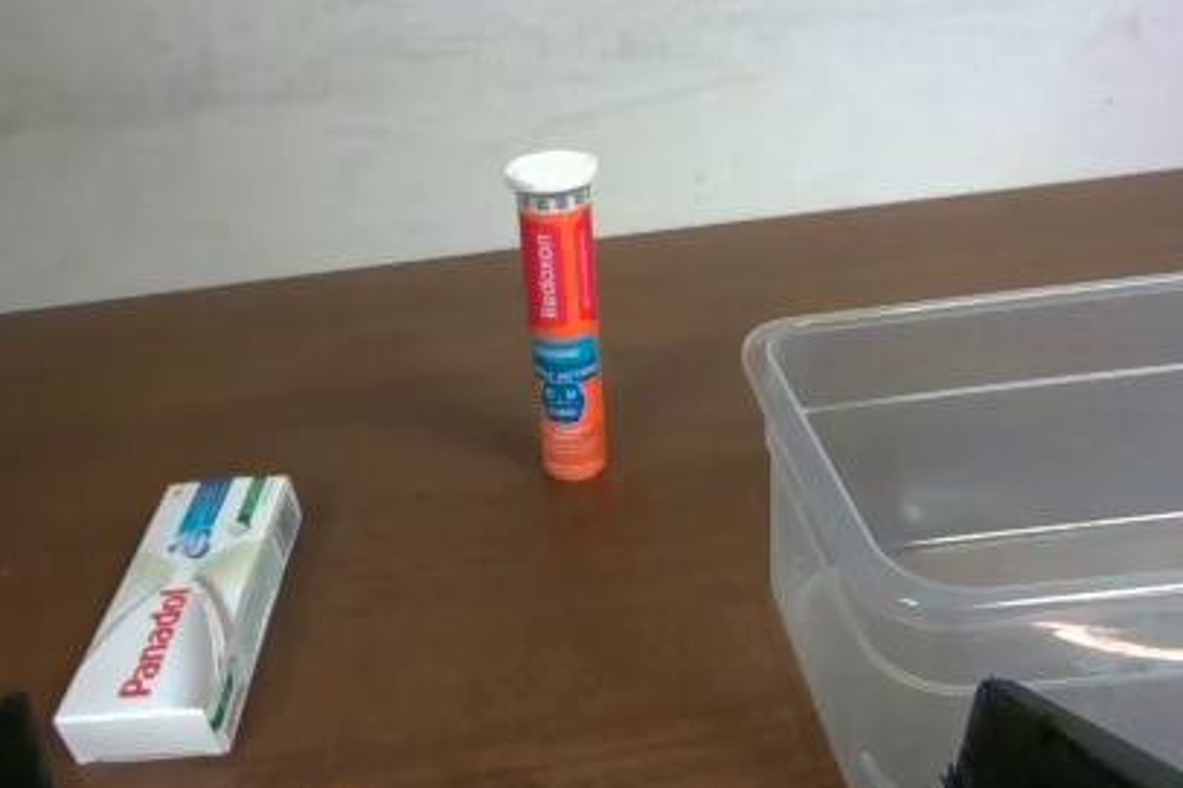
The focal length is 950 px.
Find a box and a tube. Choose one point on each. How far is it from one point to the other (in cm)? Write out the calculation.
Box: at (181, 617), depth ≈ 32.2 cm
Tube: at (559, 315), depth ≈ 36.3 cm
Gap across the image ≈ 16.9 cm
Depth gap = 36.3 - 32.2 = 4.1 cm
Distance = sqrt(gap across the image^2 + depth gap^2) = sqrt(16.9^2 + 4.1^2) = 17.4 cm
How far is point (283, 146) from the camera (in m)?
0.581
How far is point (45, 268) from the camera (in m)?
0.612
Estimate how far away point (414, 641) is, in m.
0.338
